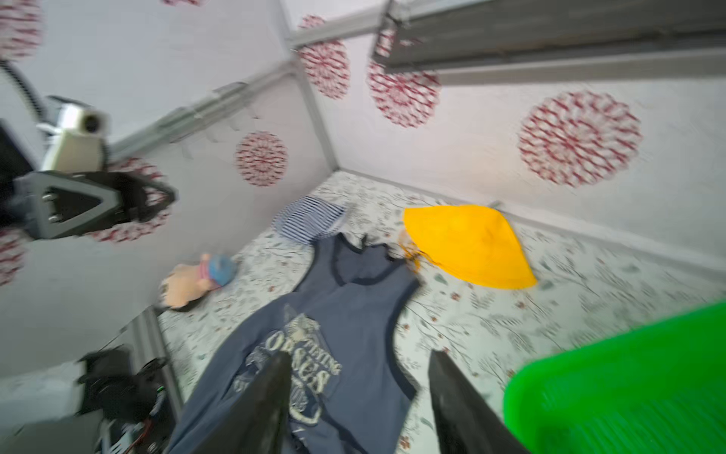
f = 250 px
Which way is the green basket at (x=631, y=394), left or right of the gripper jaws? Pretty sure it's right.
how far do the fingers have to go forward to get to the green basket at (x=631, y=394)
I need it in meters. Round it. 0.12 m forward.
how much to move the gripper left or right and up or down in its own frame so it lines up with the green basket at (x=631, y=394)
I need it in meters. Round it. It's 0.34 m right and 0.23 m down.
